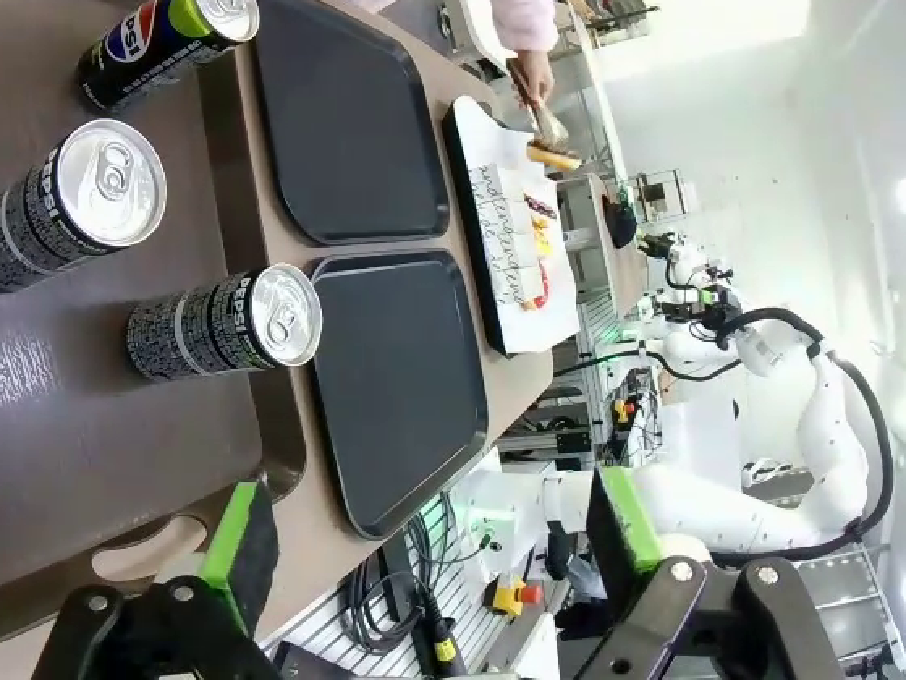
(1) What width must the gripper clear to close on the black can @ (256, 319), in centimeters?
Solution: 4 centimeters
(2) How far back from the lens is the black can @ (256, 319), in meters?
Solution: 0.27 meters
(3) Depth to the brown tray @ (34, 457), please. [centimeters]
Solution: 27 centimeters
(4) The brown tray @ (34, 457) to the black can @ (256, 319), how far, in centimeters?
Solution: 15 centimeters
